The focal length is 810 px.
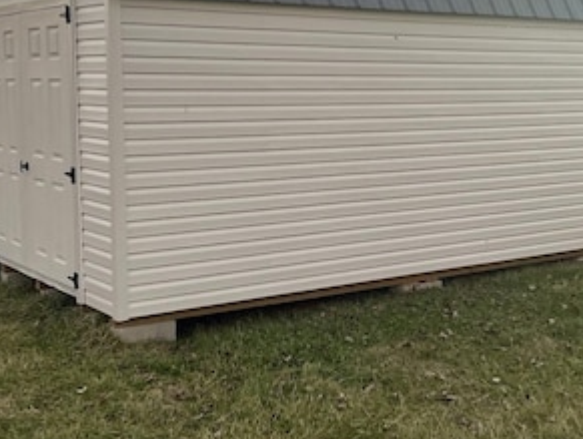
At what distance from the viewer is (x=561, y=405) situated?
401 cm

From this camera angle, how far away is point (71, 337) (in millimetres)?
5271

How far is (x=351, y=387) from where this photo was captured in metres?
4.36

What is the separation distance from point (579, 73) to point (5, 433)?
5.52 metres

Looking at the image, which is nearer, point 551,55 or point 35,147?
point 35,147

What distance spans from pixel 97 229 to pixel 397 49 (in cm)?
253

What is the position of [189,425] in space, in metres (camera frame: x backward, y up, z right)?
(-3.93, -0.98, -0.48)

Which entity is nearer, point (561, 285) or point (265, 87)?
point (265, 87)

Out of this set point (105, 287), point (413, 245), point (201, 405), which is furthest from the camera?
point (413, 245)

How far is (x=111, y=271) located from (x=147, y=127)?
91 cm

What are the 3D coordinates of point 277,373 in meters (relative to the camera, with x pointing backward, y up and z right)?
(-4.60, -0.86, -0.07)

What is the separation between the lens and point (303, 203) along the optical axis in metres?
5.67

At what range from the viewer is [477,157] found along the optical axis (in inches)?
256

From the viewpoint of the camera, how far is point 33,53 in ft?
18.7

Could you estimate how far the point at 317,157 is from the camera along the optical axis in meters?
5.70

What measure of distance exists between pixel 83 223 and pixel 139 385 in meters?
1.29

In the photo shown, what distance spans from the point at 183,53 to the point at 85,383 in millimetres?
2051

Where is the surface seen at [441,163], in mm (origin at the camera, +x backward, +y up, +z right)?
(-6315, 443, 1183)

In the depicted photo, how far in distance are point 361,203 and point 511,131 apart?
1641 mm

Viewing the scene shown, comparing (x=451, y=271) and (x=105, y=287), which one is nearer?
(x=105, y=287)

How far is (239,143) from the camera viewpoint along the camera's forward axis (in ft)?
17.5

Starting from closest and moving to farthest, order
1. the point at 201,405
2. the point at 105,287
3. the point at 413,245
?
1. the point at 201,405
2. the point at 105,287
3. the point at 413,245

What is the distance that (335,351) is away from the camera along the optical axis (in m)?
4.96
